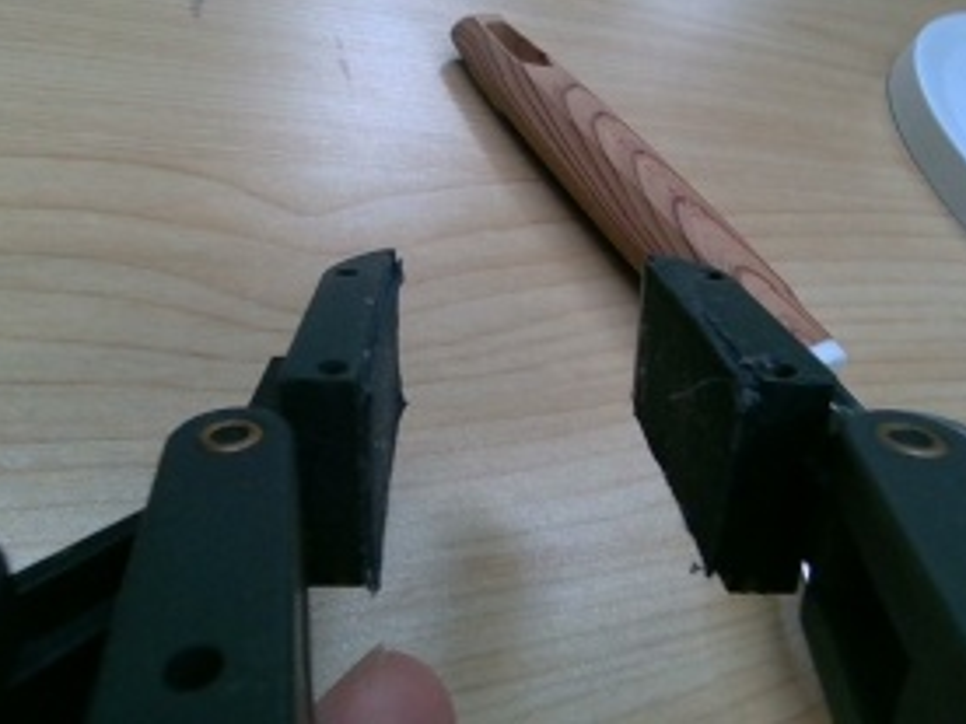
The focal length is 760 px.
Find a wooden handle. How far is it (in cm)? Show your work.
Position in the image: (652, 215)
Endpoints: (607, 234), (671, 170)
Apparent size = √((671 − 607)² + (234 − 170)²) = 91 px
Real size ≈ 1.9 cm
Distance from the camera = focal length × real size / apparent size = 760 × 1.9 / 91 = 15.9 cm
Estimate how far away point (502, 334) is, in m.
0.15
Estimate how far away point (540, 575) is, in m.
0.12
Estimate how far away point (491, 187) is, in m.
0.17
